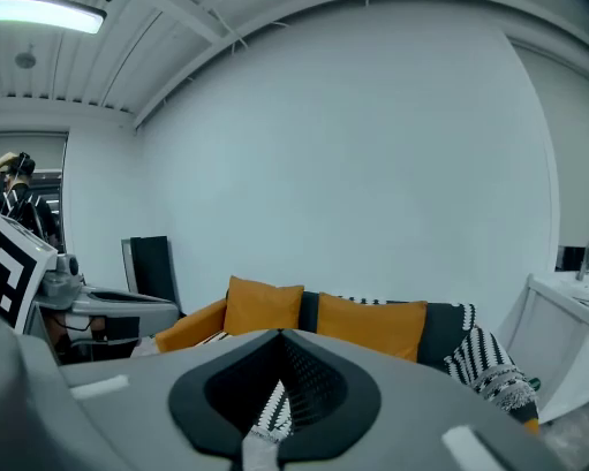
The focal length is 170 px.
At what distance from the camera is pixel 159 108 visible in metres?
1.63

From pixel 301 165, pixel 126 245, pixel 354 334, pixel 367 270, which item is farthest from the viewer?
pixel 126 245

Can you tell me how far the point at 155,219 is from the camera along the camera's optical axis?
1.74 metres

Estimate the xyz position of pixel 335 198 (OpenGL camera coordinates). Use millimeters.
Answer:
(220, 197, -914)

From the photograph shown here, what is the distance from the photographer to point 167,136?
154.5 cm

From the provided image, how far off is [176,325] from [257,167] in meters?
1.10

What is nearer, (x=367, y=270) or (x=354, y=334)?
(x=354, y=334)

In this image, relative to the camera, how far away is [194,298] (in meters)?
1.53

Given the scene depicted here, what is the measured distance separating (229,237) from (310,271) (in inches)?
25.58

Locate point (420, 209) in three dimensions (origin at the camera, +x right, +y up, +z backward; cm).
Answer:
(60.5, 13.7, -74.8)

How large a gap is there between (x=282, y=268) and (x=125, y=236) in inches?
85.76

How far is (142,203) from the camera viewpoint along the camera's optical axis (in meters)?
1.87

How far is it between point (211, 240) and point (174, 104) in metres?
1.68

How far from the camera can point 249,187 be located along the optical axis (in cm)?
113.4

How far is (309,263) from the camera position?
100.1 cm

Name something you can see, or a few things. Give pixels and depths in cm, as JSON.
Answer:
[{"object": "orange cushions", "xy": [371, 326], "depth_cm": 66.8}]

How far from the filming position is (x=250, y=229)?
1154 mm

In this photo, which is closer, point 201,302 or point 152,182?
point 201,302
